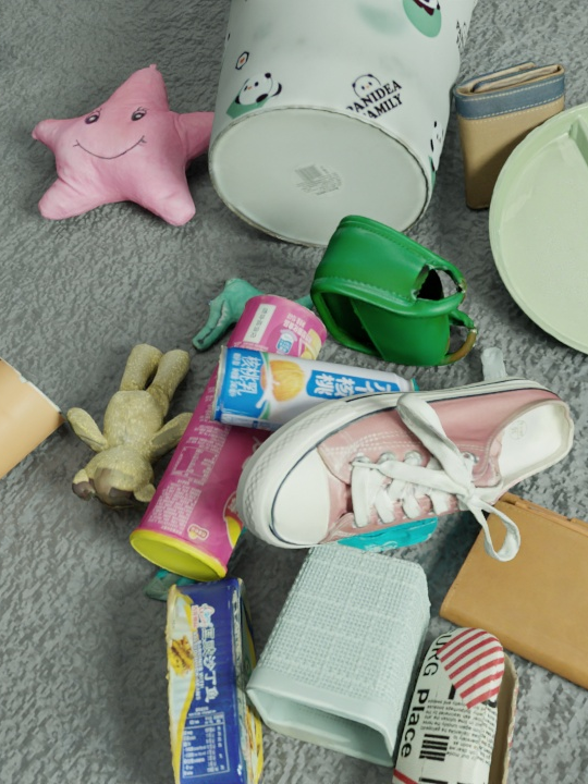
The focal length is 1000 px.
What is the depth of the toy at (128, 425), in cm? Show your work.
Edge pixels: (141, 343), (141, 504)
Actual size ≈ 12.7 cm
Apparent size = 504 - 343 = 161 px
Depth = focal length · actual size / apparent size = 1000 · 12.7 / 161 = 78.9 cm
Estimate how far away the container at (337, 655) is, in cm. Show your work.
Edge pixels: (373, 552), (323, 747)
Actual size ≈ 13.0 cm
Apparent size = √((373 - 323)² + (747 - 552)²) = 201 px
Depth = focal length · actual size / apparent size = 1000 · 13.0 / 201 = 64.7 cm
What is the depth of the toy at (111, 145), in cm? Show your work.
Edge pixels: (32, 135), (210, 135)
Actual size ≈ 17.0 cm
Apparent size = 210 - 32 = 178 px
Depth = focal length · actual size / apparent size = 1000 · 17.0 / 178 = 95.5 cm
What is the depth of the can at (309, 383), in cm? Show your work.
Edge pixels: (220, 359), (416, 390)
Actual size ≈ 13.6 cm
Apparent size = √((416 - 220)² + (390 - 359)²) = 198 px
Depth = focal length · actual size / apparent size = 1000 · 13.6 / 198 = 68.7 cm
